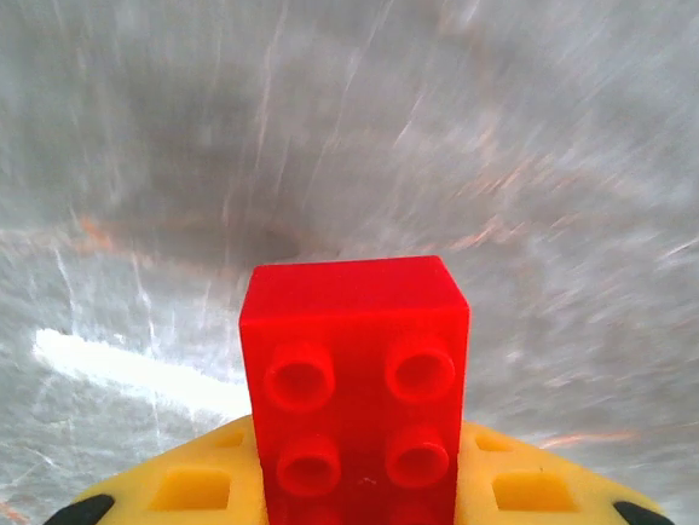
Comparing the red brick at (x=358, y=403) with pixel (x=350, y=155), the object at greater depth is pixel (x=350, y=155).
Relative to the camera, pixel (x=175, y=333) sits at a depth of 14.3cm.
From pixel (x=175, y=333) to the red brick at (x=358, y=403) it is 9.1cm.
The photo places pixel (x=185, y=339) at a depth of 14.4cm.
From the lens, pixel (x=190, y=275) is about 14.0cm away.
A string stretched from pixel (x=643, y=174) to pixel (x=237, y=335) would measure 16.1cm.
When pixel (x=237, y=335) and pixel (x=643, y=174) are compared by distance to the camera, the closer is pixel (x=237, y=335).
The Euclidean distance from pixel (x=301, y=394) to pixel (x=185, y=339) measures 8.9cm.
